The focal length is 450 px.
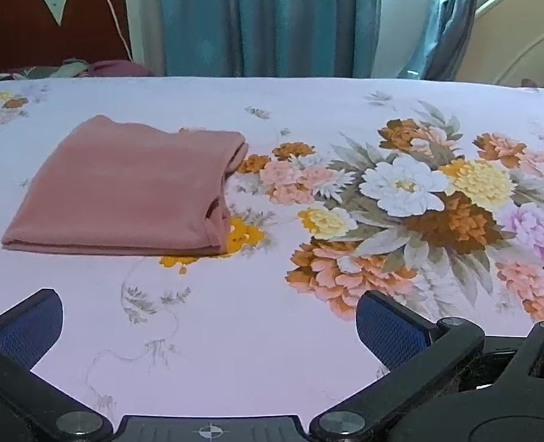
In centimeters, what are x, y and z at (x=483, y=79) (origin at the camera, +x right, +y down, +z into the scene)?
(82.7, -51.6, 152.7)

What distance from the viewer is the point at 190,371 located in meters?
0.329

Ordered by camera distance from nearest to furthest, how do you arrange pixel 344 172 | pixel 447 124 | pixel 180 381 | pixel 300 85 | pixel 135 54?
pixel 180 381, pixel 344 172, pixel 447 124, pixel 300 85, pixel 135 54

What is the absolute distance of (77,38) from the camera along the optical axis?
1653 millimetres

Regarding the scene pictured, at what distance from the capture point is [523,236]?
47.1cm

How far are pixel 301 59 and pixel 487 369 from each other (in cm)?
163.7

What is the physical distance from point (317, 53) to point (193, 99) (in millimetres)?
927

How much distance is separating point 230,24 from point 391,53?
0.613m

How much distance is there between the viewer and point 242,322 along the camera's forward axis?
1.226 ft

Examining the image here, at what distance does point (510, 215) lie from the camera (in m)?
0.506

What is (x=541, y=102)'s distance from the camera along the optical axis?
0.792 meters

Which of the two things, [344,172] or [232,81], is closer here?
[344,172]

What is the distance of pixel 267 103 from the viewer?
0.767 m

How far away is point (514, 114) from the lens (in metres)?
0.740

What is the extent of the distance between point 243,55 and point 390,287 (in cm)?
141.4

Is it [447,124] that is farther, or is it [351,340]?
[447,124]

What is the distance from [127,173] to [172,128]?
0.636ft

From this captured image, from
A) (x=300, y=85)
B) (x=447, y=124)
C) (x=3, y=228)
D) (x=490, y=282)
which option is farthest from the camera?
(x=300, y=85)

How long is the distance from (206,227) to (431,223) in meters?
0.254

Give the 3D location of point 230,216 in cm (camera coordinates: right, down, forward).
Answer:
(-4.5, -0.5, 49.8)

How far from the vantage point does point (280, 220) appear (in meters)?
0.497

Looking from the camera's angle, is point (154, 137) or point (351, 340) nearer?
point (351, 340)

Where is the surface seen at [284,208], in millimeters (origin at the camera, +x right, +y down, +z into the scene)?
(14, -14, 514)
